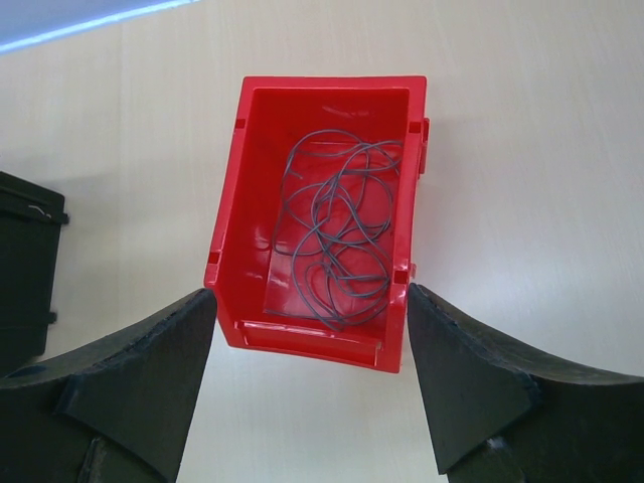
Prompt: Which one's nearer, point (447, 103) or the red bin at (302, 339)?
Response: the red bin at (302, 339)

Prompt: Point (297, 160) is how far from the camera?
Response: 0.310 meters

Prompt: Taking depth into account, what's the distance between point (60, 93) and point (619, 347)?
Response: 0.526 meters

Prompt: What's the camera's distance to point (585, 47)?
Response: 0.298 meters

Prompt: camera to point (60, 93) distance pls
Response: 0.396 meters

Prompt: Check whether the distance from the camera to point (582, 166) exceeds 0.2 meters. (Y/N)
Response: Y

